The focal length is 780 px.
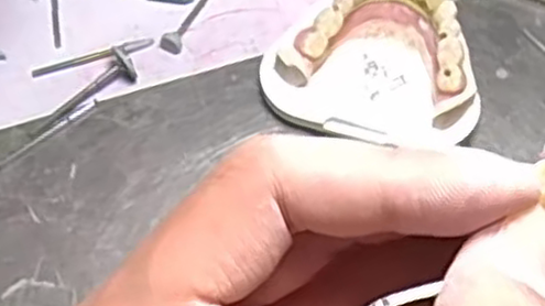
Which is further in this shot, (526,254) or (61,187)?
(61,187)

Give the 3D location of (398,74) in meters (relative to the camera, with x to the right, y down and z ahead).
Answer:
(0.048, -0.030, 0.297)

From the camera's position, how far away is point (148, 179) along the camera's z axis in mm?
290

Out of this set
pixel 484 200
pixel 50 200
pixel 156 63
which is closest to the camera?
pixel 484 200

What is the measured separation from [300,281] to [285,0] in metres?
0.204

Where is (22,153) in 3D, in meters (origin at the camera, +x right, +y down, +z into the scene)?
(-0.094, 0.000, 0.296)

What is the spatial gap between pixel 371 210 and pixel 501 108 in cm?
19.4

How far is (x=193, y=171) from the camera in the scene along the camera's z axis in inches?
11.45

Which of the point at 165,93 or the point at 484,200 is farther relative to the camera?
the point at 165,93

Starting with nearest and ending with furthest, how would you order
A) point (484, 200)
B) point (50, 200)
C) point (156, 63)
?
point (484, 200) → point (50, 200) → point (156, 63)

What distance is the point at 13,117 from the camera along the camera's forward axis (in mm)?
305

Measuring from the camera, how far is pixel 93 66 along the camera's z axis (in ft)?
1.034

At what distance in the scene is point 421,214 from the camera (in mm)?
126

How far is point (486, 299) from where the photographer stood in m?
0.121

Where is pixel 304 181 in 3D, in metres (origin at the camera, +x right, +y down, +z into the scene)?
(0.005, 0.005, 0.126)

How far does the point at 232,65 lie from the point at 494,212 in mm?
199

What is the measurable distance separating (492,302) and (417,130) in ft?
0.569

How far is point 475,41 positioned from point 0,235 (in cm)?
19.9

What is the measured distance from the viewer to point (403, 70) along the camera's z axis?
0.298 meters

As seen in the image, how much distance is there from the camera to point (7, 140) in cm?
30.0

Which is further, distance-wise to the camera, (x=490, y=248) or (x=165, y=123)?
(x=165, y=123)

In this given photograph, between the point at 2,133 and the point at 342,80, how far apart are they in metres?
0.132

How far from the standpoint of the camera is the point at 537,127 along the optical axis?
0.302 meters
